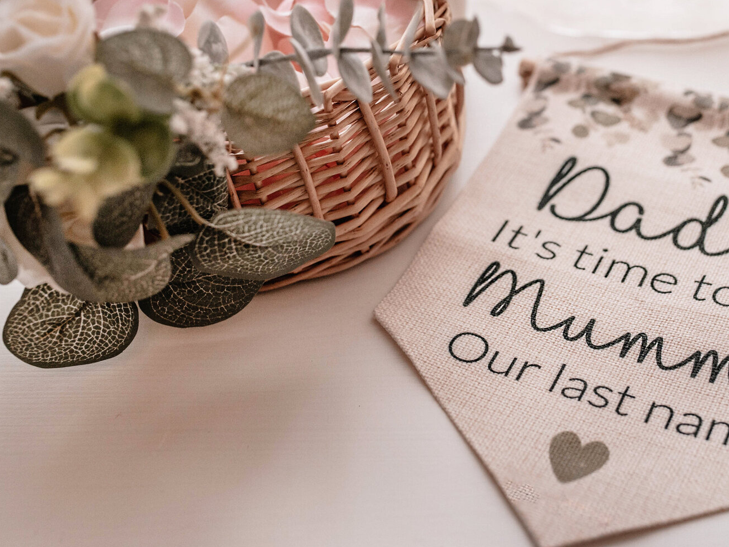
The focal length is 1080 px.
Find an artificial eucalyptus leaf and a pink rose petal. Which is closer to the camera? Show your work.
Artificial eucalyptus leaf: pixel (259, 243), depth ~ 51.1 cm
Pink rose petal: pixel (132, 9), depth ~ 63.0 cm
Comparison: 51.1 < 63.0
Closer to the camera: artificial eucalyptus leaf
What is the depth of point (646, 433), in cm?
55.2
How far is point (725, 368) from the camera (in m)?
0.581
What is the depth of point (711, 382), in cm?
57.5
